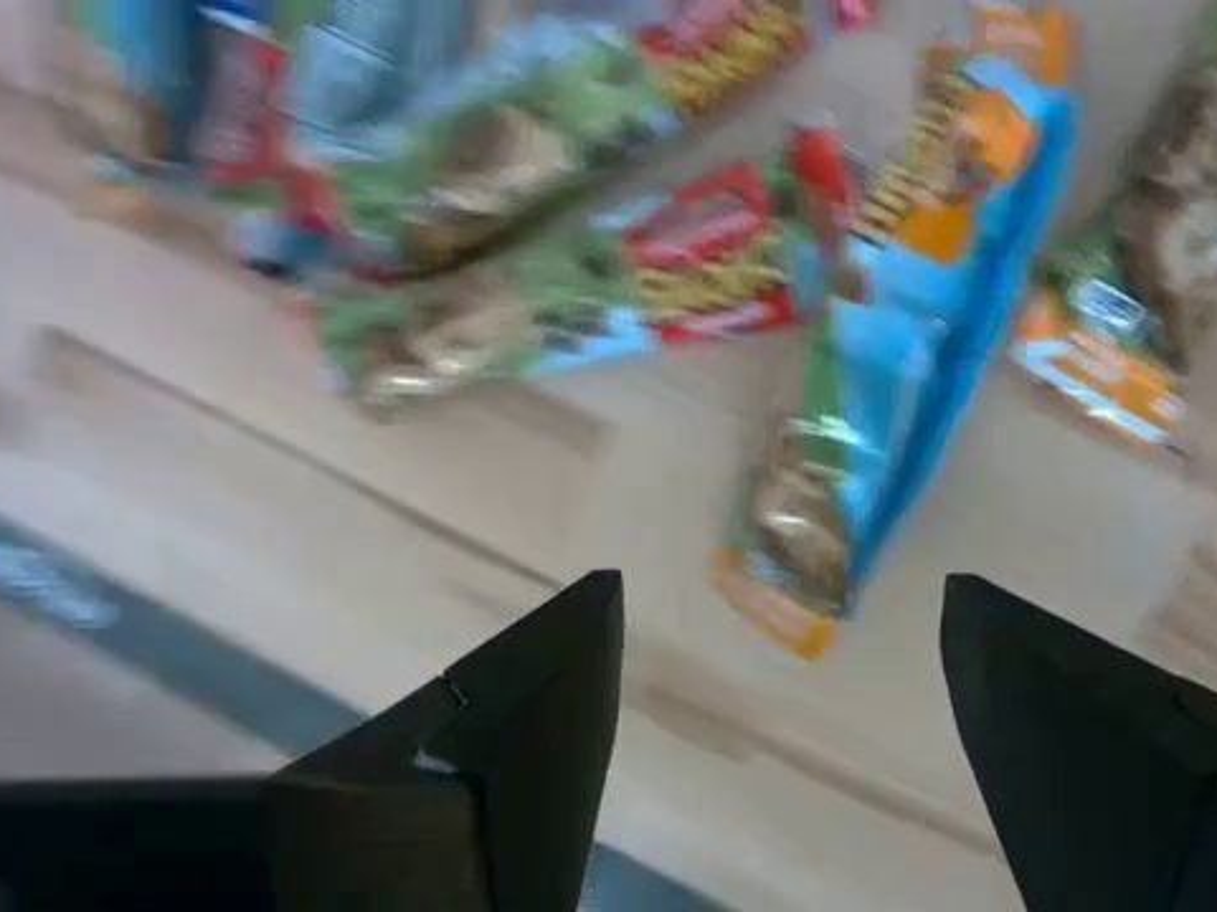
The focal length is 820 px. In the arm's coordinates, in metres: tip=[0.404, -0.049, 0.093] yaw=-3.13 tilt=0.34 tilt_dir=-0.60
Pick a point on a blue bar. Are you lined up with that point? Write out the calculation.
Blue bar: pixel (893, 419)
Going straight down, the gripper lands at: (841, 513)
Gap right in the image ≈ 0.010 m
Gap up in the image ≈ 0.019 m
Image right, in the arm's axes = (cos(yaw), sin(yaw)) = (cos(-3.13), sin(-3.13)) = (-1.000, -0.012)
Image up, in the arm's axes = (-sin(yaw), cos(yaw)) = (0.012, -1.000)
Move = gap right × image right + gap up × image up = 0.010 × (-1.000, -0.012) + 0.019 × (0.012, -1.000) = (-0.010, -0.019) m
Target = tip + move = (0.404, -0.049) + (-0.010, -0.019) = (0.394, -0.068) m
Length of the move = √((-0.010)² + (-0.019)²) = 0.021 m
Lined up (within 0.02 m)? 0.021 ≥ 0.02, so no
